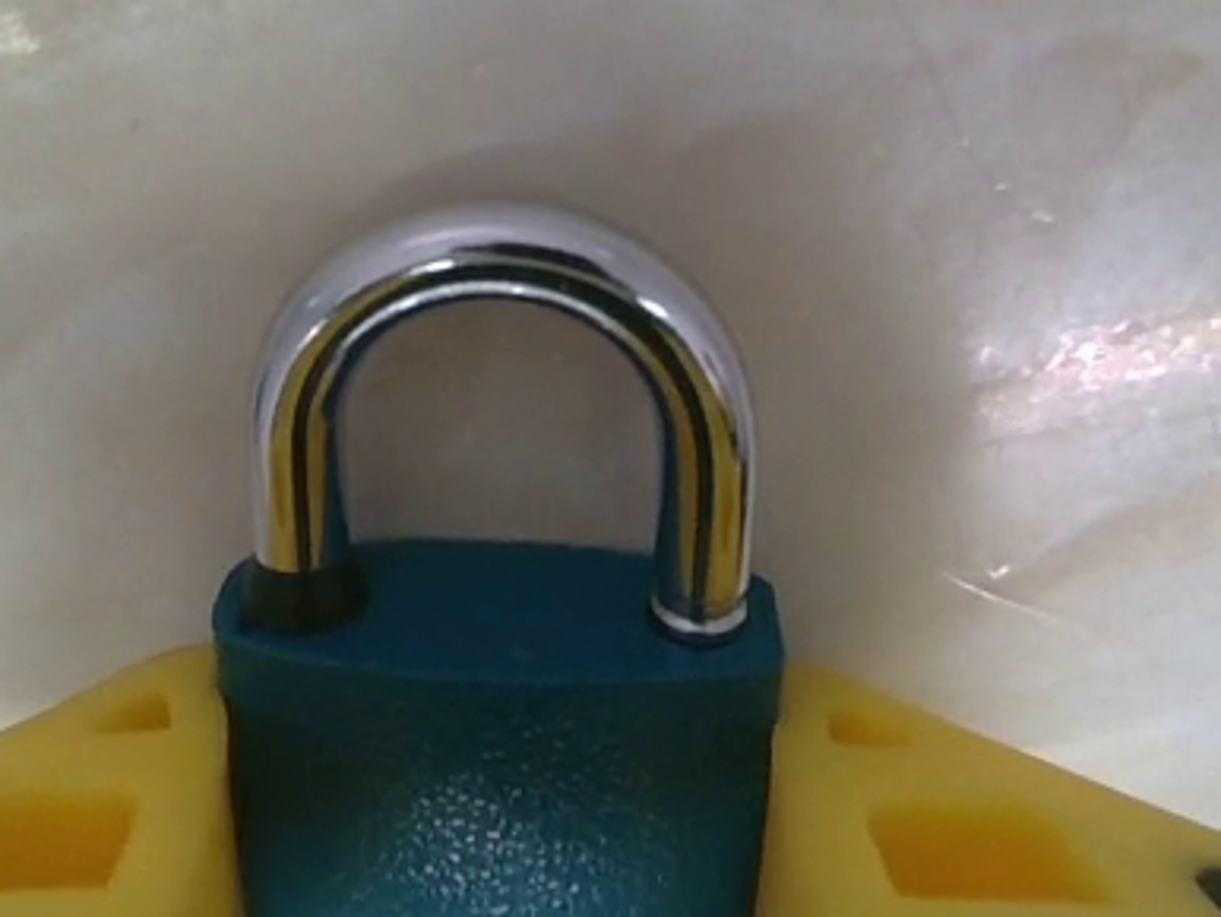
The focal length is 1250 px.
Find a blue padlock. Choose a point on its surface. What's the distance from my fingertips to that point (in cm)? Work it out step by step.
Where the fingertips would meet: pixel (502, 733), depth: about 9.4 cm
Blue padlock: pixel (501, 757), depth: about 7.6 cm
Forward = object depth - fingertip depth = 7.6 - 9.4 = -1.8 cm
Right of the fingertips: about 0.0 cm
Down from the fingertips: about -0.5 cm
Straight-line distance = sqrt(forward^2 + right^2 + down^2) = sqrt((-1.8)^2 + 0.0^2 + (-0.5)^2) = 1.9 cm
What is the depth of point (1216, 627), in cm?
8.8
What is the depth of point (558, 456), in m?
0.086
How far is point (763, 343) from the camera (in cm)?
8.2
